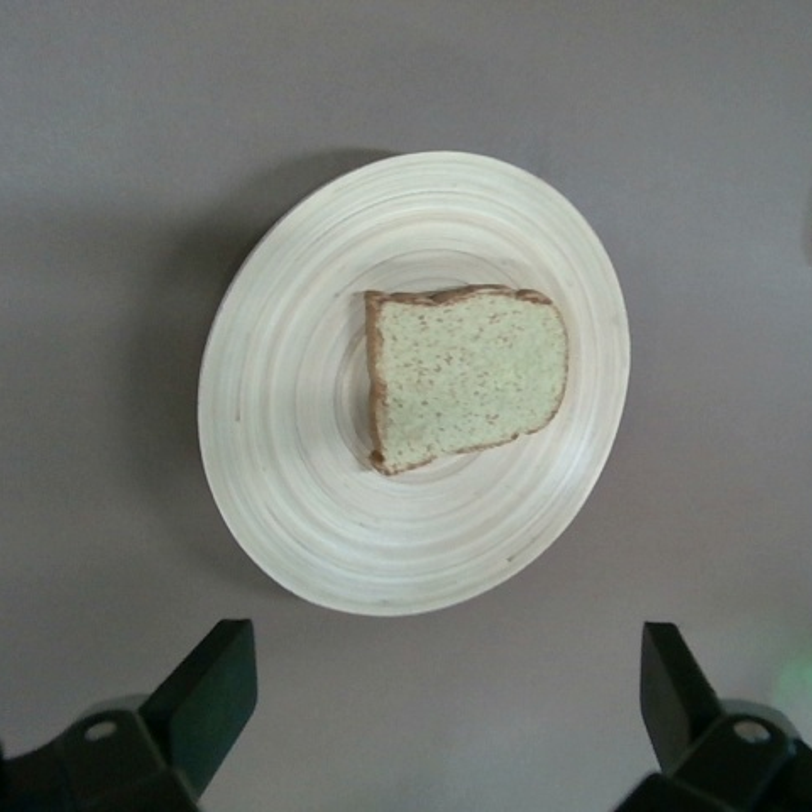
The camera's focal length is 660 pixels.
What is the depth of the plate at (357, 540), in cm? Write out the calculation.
True size ≈ 29.3 cm
Edges: (413, 154), (413, 613)
Size in the image = 613 − 154 = 459 px
Distance from the camera = focal length × true size / size in the image = 660 × 29.3 / 459 = 42.1 cm
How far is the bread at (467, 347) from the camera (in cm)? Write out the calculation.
True size ≈ 11.1 cm
Edges: (465, 288), (471, 450)
Size in the image = √((471 − 465)² + (450 − 288)²) = 162 px
Distance from the camera = focal length × true size / size in the image = 660 × 11.1 / 162 = 45.2 cm
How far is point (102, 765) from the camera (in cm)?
9.6
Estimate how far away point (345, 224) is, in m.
0.361
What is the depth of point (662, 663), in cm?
12.9
